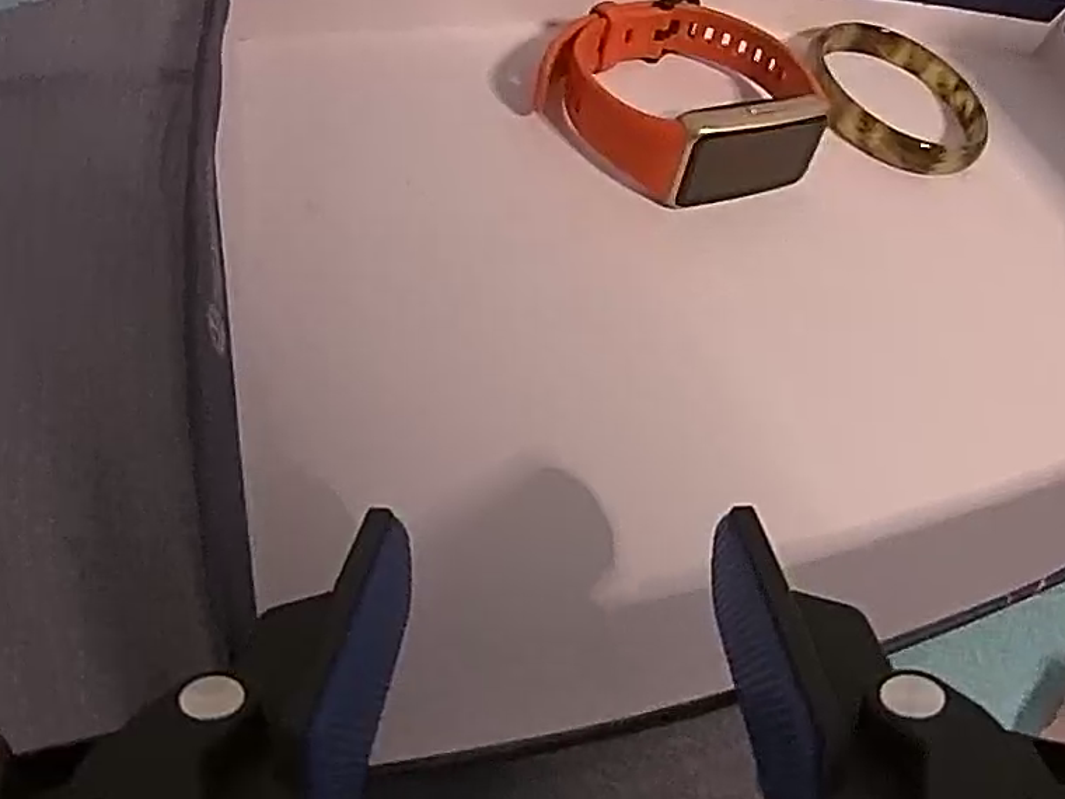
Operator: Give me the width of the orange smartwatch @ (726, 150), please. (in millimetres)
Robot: 67 mm.
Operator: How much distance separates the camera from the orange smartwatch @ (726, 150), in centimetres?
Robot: 18.7 cm.
